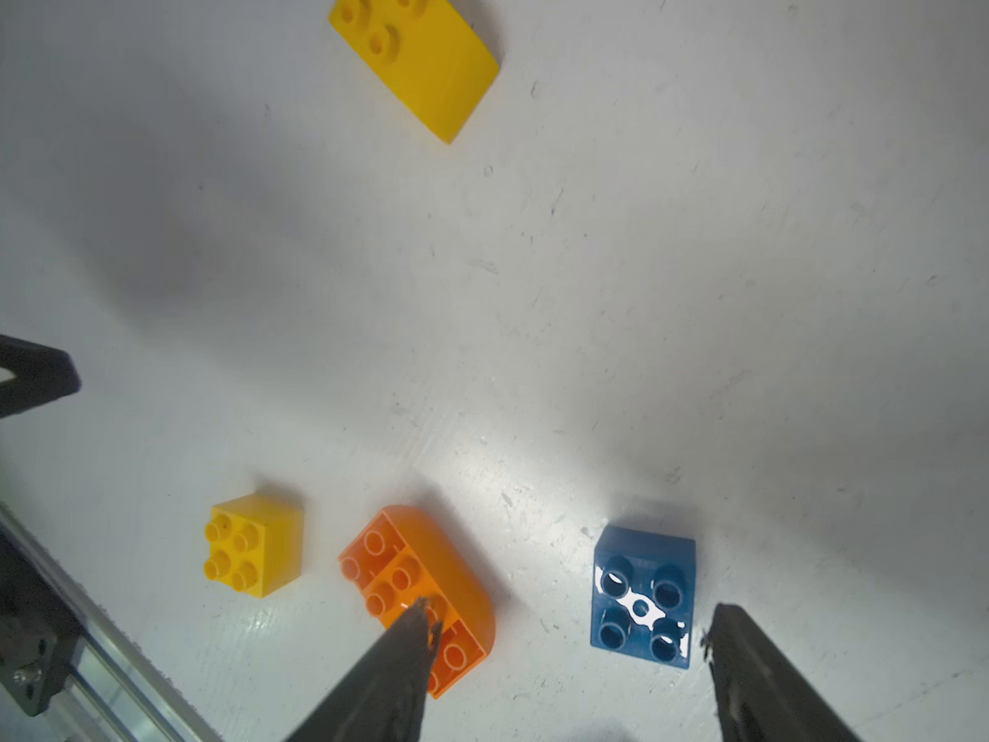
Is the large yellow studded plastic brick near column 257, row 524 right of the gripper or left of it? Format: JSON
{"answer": "left"}
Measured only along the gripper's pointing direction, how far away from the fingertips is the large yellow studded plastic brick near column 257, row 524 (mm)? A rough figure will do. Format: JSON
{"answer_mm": 67}
